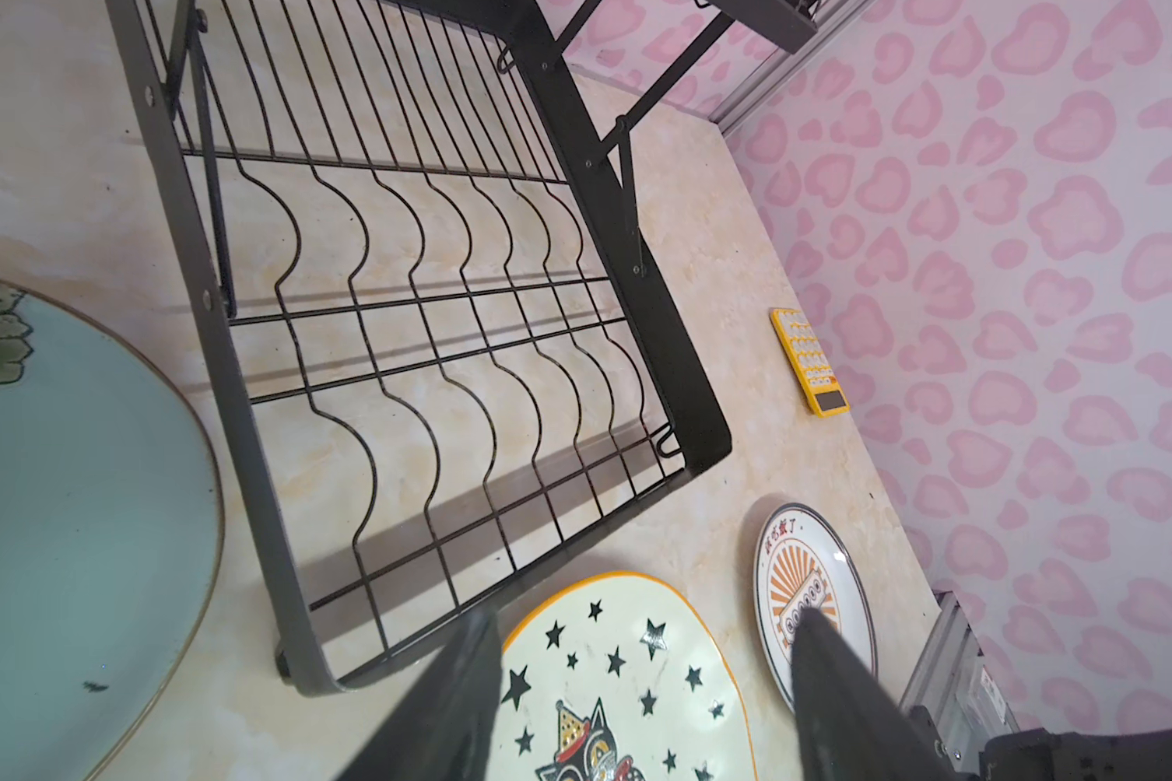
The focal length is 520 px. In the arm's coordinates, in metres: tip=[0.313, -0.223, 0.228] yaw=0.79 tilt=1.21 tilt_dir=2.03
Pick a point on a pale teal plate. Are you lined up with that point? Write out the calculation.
Pale teal plate: pixel (61, 478)
Where the gripper would land if lowered straight down: (305, 704)
Error right in the image ≈ -0.111 m
Error up in the image ≈ 0.068 m
Image right, in the arm's axes = (cos(yaw), sin(yaw)) = (cos(0.79), sin(0.79)) = (0.704, 0.710)
Image up, in the arm's axes = (-sin(yaw), cos(yaw)) = (-0.710, 0.704)
Move = error right × image right + error up × image up = -0.111 × (0.704, 0.710) + 0.068 × (-0.710, 0.704) = (-0.126, -0.031) m
Target = tip + move = (0.313, -0.223) + (-0.126, -0.031) = (0.187, -0.254) m
Length of the move = √((-0.126)² + (-0.031)²) = 0.130 m
Lined up (within 0.02 m)? 0.130 ≥ 0.02, so no
